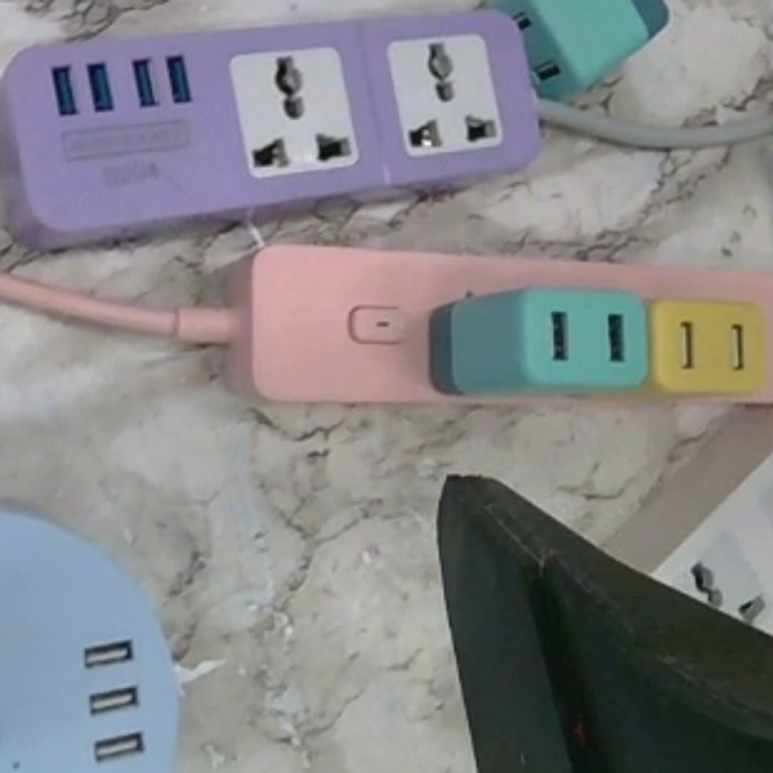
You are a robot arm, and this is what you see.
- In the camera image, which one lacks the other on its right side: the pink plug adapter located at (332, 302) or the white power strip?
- the white power strip
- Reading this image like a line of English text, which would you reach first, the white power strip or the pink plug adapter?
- the pink plug adapter
